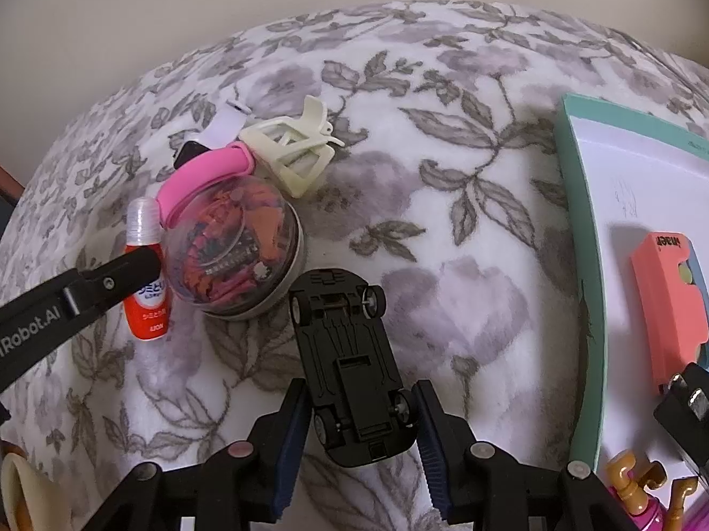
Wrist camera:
Considering only the image's vertical axis, to reach the black toy car, which way does the cream clip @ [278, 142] need to move? down
Tell me: is the black toy car closer to or farther from the camera than the cream clip? closer
Would the black toy car be too wide for fingers opened to 4.8 cm? Nope.
